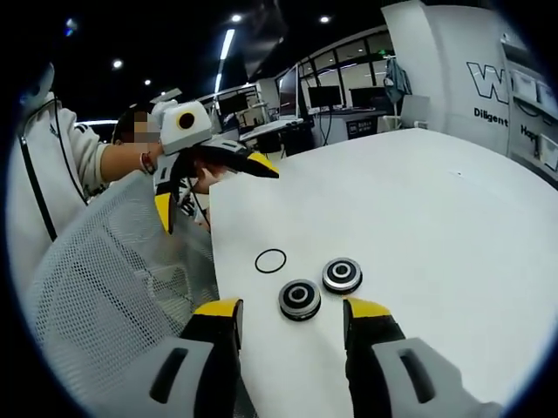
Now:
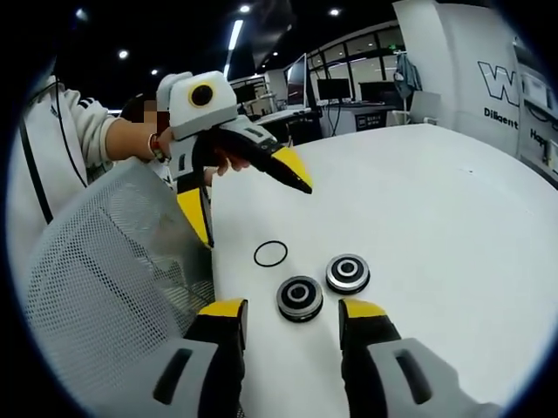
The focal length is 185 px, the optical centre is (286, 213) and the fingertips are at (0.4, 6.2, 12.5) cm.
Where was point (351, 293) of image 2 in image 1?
[346, 292]
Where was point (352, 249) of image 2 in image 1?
[345, 253]
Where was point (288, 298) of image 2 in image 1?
[289, 299]
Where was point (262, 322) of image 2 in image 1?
[264, 322]
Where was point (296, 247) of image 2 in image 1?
[293, 253]
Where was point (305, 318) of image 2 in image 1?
[305, 317]
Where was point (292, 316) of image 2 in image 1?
[293, 315]
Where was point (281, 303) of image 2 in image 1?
[282, 304]
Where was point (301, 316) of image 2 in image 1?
[301, 315]
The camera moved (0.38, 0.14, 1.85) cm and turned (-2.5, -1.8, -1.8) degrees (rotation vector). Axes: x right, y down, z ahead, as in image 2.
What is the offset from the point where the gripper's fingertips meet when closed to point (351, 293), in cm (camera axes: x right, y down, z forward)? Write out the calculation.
Same point in image 1: (346, 292)
Lens distortion: too large to triangulate
Depth by eye ≈ 15.4 cm
Right of the camera ≈ 6.1 cm
Down from the camera ≈ 7.4 cm
Offset = (right, down, depth) − fingertips = (6.1, 7.4, 15.4) − (0.4, 6.2, 12.5) = (5.7, 1.2, 2.9) cm
If I closed now, would that point be between the fingertips? no
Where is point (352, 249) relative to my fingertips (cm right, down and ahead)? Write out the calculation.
Same point in image 1: (345, 253)
Lens distortion: small
With the camera's turn undone = (345, 253) rotated by (2.5, 1.8, 1.8) degrees = (350, 247)
Parallax in x = 350 − 352 = -2 px, too small to triangulate
Depth by eye ≈ 20.6 cm
Right of the camera ≈ 7.8 cm
Down from the camera ≈ 4.2 cm
Offset = (right, down, depth) − fingertips = (7.8, 4.2, 20.6) − (0.4, 6.2, 12.5) = (7.4, -2.0, 8.1) cm
If I closed now, would that point be between the fingertips? no
